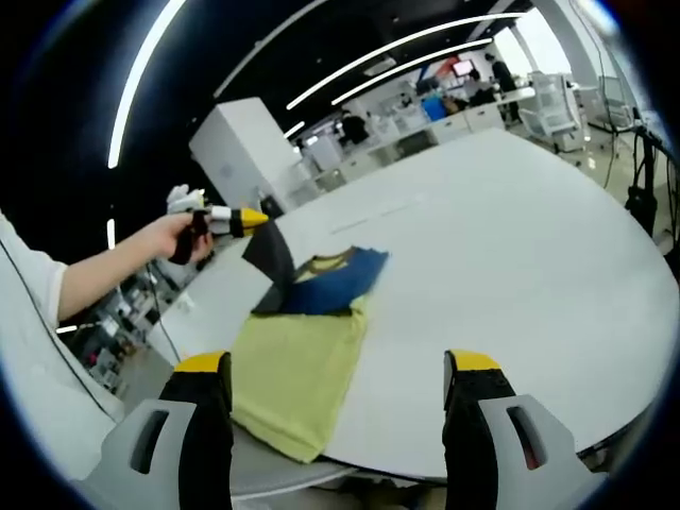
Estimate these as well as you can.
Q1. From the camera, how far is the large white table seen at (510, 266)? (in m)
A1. 0.239

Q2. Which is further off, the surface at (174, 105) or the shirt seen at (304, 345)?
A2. surface at (174, 105)

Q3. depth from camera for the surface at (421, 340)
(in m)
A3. 0.243

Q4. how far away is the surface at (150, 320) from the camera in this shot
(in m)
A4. 4.105

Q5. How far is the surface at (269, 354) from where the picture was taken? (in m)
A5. 0.373

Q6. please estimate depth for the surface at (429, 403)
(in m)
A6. 0.173

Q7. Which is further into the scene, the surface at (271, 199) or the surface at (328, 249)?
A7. surface at (271, 199)

